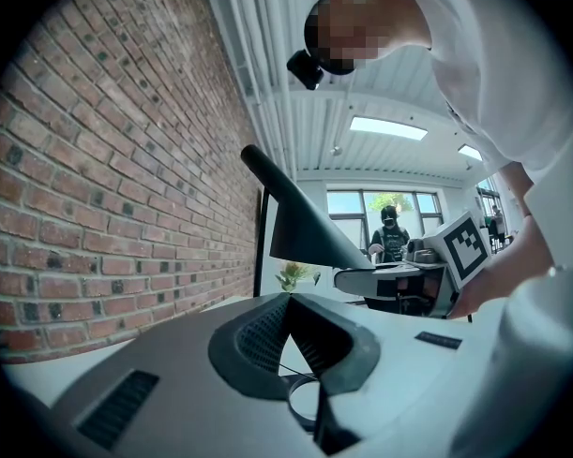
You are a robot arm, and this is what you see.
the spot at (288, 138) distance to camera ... 170 centimetres
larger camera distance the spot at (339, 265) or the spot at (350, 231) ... the spot at (350, 231)
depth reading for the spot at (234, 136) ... 103 centimetres
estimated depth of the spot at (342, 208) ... 320 centimetres
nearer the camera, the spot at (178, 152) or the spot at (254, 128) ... the spot at (178, 152)
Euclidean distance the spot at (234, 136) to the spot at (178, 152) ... 71 centimetres
